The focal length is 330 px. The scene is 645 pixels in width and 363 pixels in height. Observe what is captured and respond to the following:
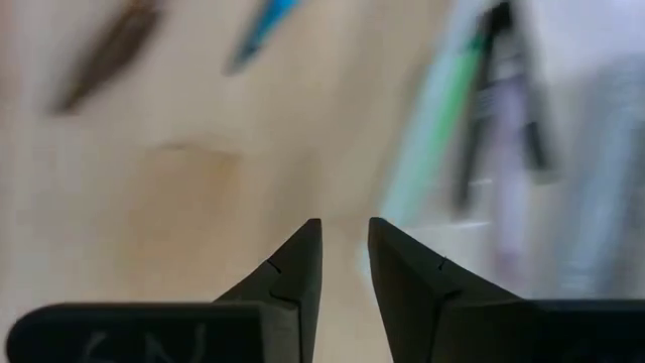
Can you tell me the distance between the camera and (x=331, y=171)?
17.5cm

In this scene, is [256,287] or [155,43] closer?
[256,287]

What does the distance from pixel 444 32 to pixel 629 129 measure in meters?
0.179

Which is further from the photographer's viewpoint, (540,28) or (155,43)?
(540,28)

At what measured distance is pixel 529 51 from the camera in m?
0.220

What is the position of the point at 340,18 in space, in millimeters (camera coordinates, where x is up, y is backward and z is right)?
(88, -179, 10)

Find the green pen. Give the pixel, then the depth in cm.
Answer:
[433,111], 19.5 cm

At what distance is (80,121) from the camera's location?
13.5 cm

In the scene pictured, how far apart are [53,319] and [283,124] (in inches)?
5.54

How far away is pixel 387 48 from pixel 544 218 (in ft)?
0.526

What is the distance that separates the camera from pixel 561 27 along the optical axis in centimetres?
23.0

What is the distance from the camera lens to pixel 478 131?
0.204m

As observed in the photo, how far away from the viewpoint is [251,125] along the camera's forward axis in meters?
0.161

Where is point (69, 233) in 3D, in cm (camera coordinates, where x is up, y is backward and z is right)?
(-2.2, -13.4, -10.4)

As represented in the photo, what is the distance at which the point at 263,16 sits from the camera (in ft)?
0.531

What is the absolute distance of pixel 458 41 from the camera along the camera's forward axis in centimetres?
20.1

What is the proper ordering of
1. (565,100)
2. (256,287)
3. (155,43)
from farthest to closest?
1. (565,100)
2. (155,43)
3. (256,287)

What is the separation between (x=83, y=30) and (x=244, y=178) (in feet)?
0.302
